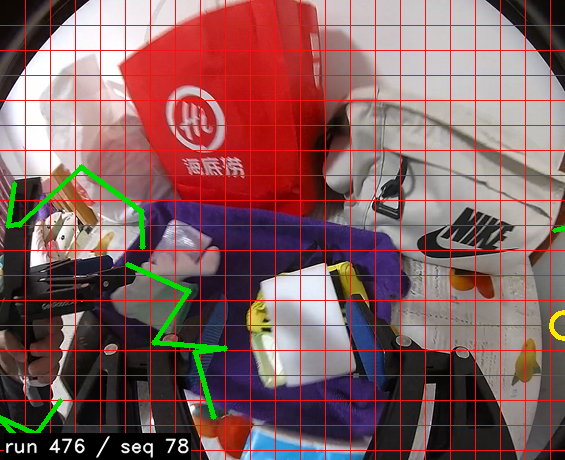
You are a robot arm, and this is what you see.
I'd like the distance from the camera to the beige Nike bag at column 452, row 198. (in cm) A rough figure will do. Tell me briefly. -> Somewhere near 16 cm.
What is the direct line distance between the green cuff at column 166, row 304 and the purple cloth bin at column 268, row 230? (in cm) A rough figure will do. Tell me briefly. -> About 15 cm apart.
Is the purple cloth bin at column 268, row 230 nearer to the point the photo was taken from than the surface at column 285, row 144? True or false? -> False
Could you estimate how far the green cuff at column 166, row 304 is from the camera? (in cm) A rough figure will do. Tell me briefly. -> It's roughly 21 cm from the lens.
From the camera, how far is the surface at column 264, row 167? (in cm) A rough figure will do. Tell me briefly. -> The depth is 22 cm.
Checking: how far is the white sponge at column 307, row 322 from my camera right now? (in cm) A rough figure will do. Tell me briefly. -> Somewhere near 14 cm.
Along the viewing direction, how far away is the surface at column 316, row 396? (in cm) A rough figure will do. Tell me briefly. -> I'd estimate 16 cm.
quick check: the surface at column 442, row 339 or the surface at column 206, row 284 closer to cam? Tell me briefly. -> The surface at column 442, row 339, it seems.
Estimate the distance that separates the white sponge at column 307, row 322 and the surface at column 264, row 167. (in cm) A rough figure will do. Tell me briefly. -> 16 cm or so.
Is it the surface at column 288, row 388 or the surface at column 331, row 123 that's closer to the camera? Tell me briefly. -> That would be the surface at column 288, row 388.
